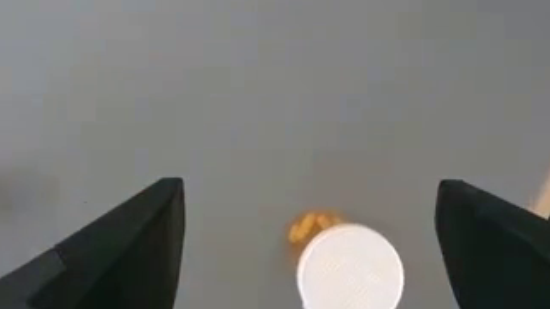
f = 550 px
**Question:** Find the depth of the spot at pixel (0, 14). (Unit: inches) Number only.
**Answer:** 11

**Question:** What distance is there between the spot at pixel (0, 14) and the spot at pixel (76, 176)? (Unit: inches) Number only.
**Answer:** 4

**Question:** Please determine how far apart the spot at pixel (426, 272) and the spot at pixel (310, 145) are. (Unit: inches) Number only.
**Answer:** 4

**Question:** Where along the depth axis is the spot at pixel (426, 272), counting from the camera? (Unit: inches) Number only.
**Answer:** 12

**Question:** Could you work out the distance between the spot at pixel (190, 23) and the spot at pixel (202, 227)? (Unit: inches) Number only.
**Answer:** 4

**Question:** How far away from the viewer does the spot at pixel (76, 176) sit? (Unit: inches) Number only.
**Answer:** 11

**Question:** How far from the camera would you say the spot at pixel (310, 145) is? (Unit: inches) Number only.
**Answer:** 12

**Question:** What's the distance to the spot at pixel (190, 23) from the camera position? (Unit: inches) Number only.
**Answer:** 11

